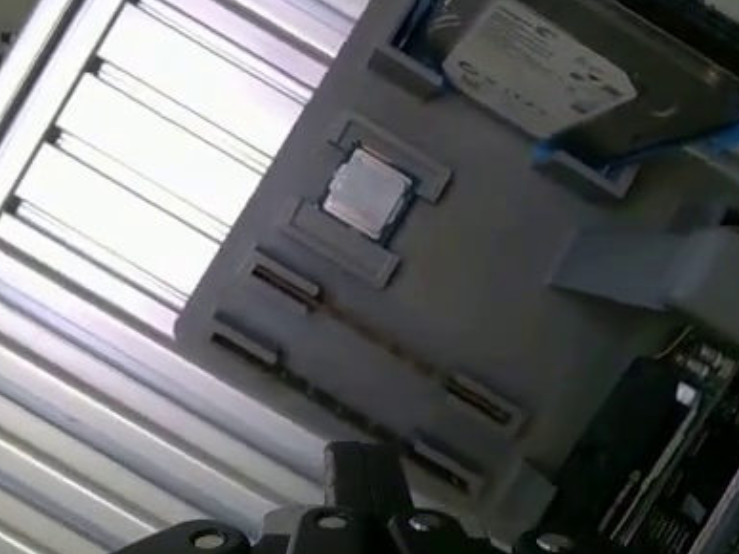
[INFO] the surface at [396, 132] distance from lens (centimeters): 35.6
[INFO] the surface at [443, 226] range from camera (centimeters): 36.2
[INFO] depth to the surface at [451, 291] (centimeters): 36.4
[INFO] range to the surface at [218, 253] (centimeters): 35.3
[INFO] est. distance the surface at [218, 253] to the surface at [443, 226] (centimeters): 10.8
